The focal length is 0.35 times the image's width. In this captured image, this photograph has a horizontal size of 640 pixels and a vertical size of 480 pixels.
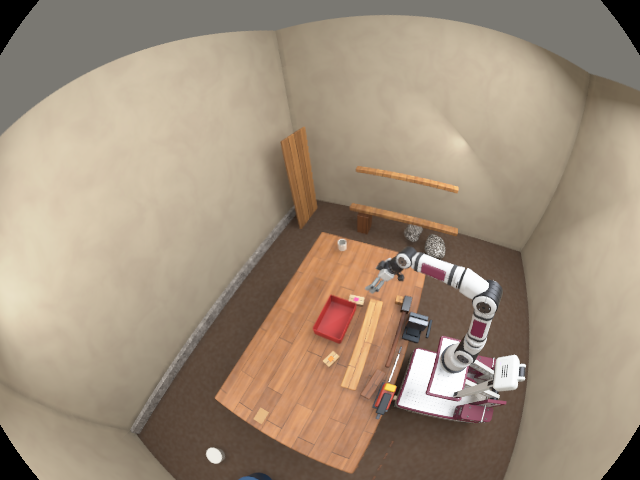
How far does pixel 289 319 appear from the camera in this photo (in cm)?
138.4

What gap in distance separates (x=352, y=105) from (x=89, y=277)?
2.994 m

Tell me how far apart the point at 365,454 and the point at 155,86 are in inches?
129.82

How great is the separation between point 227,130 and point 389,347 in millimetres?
2259

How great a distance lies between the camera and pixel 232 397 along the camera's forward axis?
3.368 feet

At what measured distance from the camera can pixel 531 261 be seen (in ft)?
6.391

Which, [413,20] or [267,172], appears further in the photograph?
[267,172]

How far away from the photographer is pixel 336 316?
136.2 cm

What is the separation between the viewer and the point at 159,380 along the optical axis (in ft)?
5.272

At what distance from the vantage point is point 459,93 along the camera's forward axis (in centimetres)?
157.0

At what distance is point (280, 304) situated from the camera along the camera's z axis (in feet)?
4.819

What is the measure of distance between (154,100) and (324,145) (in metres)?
2.135

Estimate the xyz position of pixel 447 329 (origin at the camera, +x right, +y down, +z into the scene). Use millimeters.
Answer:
(1282, 900, 1861)

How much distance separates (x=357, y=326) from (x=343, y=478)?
55.48 inches

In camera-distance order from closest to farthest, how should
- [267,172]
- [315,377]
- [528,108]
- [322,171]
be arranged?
[315,377] < [528,108] < [267,172] < [322,171]

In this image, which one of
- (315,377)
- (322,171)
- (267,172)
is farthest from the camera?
(322,171)

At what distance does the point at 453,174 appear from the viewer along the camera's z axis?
2.223 m

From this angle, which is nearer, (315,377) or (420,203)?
(315,377)

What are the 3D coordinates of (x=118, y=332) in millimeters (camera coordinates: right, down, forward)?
(-1687, 774, 1203)

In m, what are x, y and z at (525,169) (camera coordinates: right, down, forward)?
(2.311, -0.793, 1.654)

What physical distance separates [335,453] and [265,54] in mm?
3454

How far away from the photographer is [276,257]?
2793 mm

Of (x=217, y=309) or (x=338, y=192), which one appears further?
(x=338, y=192)
